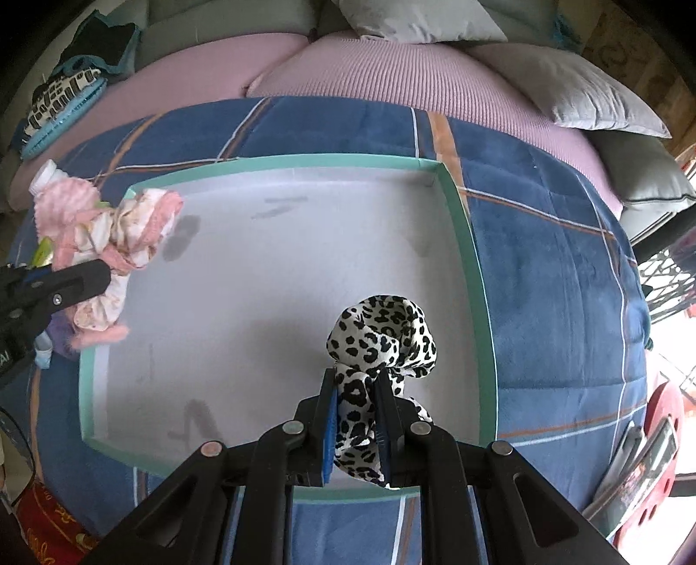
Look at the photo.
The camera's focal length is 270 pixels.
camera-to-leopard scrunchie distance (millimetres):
112
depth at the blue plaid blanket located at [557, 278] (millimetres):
188
